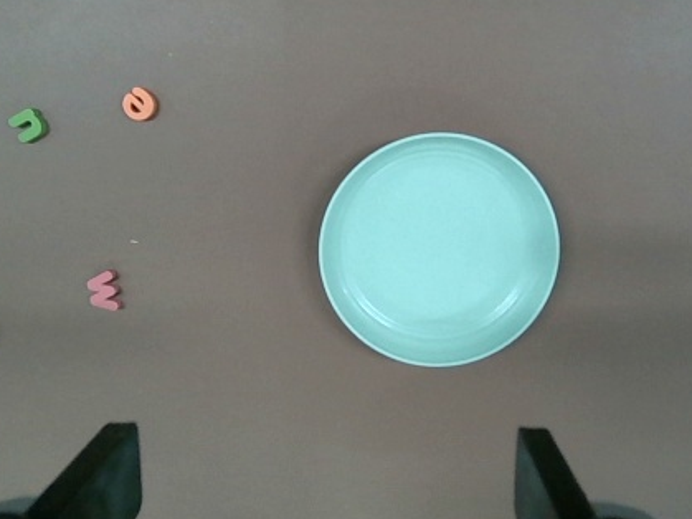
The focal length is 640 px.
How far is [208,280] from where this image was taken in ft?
1.868

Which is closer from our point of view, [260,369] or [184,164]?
[184,164]

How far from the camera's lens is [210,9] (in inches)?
20.05

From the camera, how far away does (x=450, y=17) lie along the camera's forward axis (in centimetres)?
50.0

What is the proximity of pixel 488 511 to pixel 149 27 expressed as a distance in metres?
0.527

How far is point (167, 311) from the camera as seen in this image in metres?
0.579

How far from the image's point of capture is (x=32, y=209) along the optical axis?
562mm

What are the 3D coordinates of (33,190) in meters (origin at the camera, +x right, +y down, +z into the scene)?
(-0.269, -0.060, 0.558)

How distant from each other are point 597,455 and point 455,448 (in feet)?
0.430

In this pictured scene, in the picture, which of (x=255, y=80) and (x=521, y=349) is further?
(x=521, y=349)

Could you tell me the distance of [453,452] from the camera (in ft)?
1.962

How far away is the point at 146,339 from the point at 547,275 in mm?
356

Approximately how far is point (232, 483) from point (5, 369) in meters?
0.232

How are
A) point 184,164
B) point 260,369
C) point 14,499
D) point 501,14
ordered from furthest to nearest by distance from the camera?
point 14,499, point 260,369, point 184,164, point 501,14

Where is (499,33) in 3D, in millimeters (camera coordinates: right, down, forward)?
(125, -183, 501)

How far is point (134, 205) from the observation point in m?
0.556

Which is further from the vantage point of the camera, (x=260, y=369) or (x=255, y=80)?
(x=260, y=369)

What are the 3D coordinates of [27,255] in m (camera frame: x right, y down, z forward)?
(-0.280, -0.004, 0.573)

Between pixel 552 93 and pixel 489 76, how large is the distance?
0.054 m

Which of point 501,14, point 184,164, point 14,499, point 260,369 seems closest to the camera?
point 501,14

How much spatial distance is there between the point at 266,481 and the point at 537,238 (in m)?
0.336

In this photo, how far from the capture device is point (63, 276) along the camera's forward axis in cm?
57.6

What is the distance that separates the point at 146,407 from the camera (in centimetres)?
60.5
